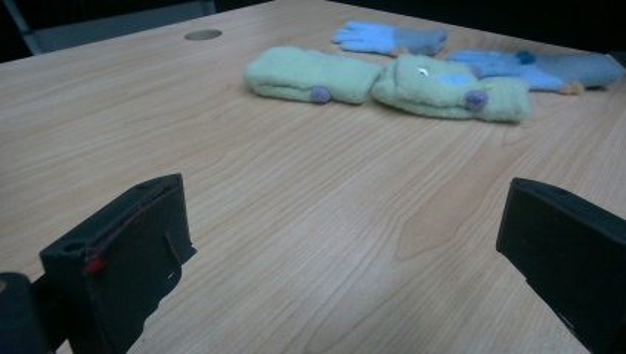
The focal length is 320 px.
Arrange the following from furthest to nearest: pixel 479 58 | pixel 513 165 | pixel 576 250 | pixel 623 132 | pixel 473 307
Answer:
pixel 479 58
pixel 623 132
pixel 513 165
pixel 473 307
pixel 576 250

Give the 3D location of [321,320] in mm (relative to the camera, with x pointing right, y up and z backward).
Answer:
(4, -58, -127)

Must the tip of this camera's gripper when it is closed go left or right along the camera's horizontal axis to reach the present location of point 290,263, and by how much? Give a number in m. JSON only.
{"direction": "left", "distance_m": 0.021}

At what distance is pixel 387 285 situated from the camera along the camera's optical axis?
139mm

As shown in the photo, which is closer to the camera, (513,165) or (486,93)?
(513,165)

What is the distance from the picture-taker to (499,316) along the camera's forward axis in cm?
12.7

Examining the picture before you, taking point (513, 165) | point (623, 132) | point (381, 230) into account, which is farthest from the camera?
point (623, 132)

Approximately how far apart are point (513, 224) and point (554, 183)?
0.447ft

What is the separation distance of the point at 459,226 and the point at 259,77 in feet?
0.64

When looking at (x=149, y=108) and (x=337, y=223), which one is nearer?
(x=337, y=223)

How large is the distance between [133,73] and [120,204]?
1.055ft

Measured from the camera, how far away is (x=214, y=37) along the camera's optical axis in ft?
1.37

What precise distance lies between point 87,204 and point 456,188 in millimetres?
213

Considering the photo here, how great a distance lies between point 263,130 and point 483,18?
0.39 metres

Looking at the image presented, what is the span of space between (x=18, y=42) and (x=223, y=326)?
160.7cm

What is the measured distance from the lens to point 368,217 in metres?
0.17

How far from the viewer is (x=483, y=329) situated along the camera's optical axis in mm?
123

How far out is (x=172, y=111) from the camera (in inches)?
10.47

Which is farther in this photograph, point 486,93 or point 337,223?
point 486,93

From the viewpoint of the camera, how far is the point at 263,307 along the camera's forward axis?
0.433ft

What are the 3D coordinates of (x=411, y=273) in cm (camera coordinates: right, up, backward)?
(4.5, -4.3, -14.3)

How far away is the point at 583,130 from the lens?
23.0cm

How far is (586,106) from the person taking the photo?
255 millimetres

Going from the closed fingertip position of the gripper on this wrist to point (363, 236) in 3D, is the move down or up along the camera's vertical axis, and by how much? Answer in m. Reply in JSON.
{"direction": "down", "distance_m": 0.023}

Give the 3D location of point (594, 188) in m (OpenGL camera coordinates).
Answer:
(0.163, -0.007, -0.183)

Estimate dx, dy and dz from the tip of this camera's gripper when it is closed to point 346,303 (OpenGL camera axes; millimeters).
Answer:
(4, -46, -20)

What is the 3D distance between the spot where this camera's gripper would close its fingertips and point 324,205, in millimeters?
65
